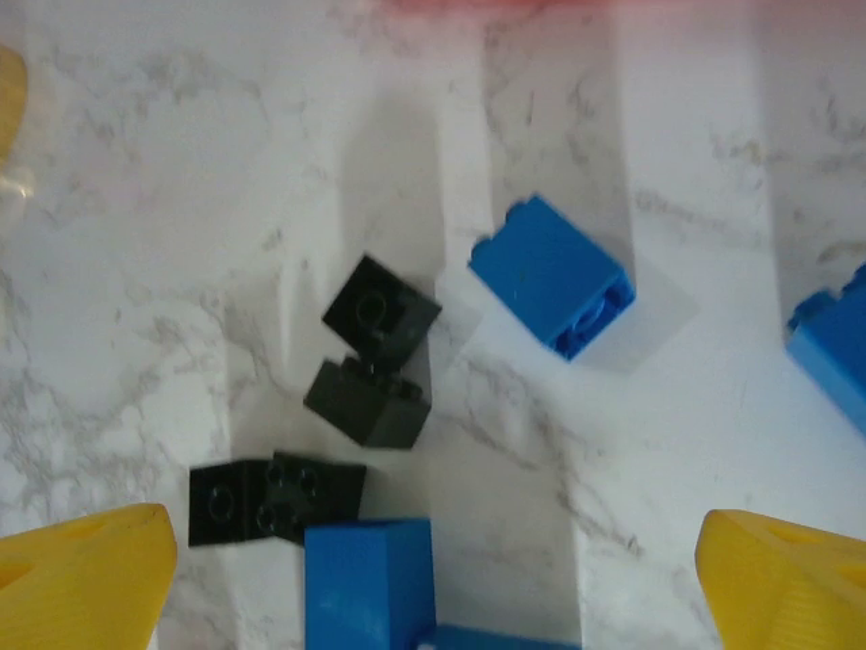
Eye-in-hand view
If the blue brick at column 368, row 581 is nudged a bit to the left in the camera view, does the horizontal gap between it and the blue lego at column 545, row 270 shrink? no
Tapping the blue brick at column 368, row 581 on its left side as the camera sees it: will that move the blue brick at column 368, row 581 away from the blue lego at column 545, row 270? no
